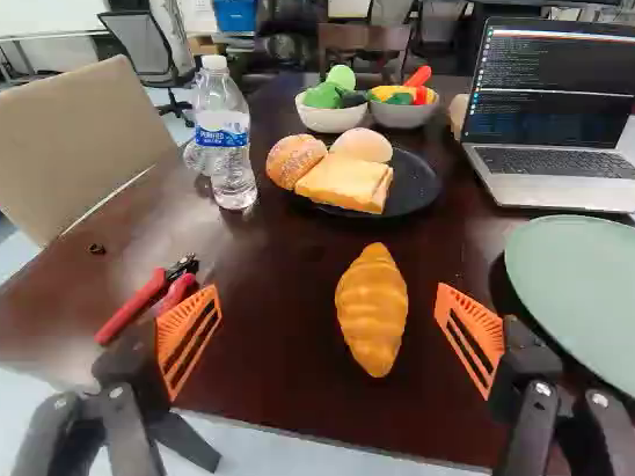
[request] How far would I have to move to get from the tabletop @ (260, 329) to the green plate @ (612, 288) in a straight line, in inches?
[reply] 14.4 inches or so.
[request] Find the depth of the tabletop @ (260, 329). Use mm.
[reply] I'd estimate 261 millimeters.
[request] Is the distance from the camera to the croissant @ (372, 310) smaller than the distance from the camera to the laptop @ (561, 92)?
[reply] Yes
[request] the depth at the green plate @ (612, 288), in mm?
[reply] Roughly 272 millimeters from the viewpoint.
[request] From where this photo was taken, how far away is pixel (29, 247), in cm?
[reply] Approximately 139.0 centimeters.
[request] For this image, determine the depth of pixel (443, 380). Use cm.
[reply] 22.0 centimeters from the camera.
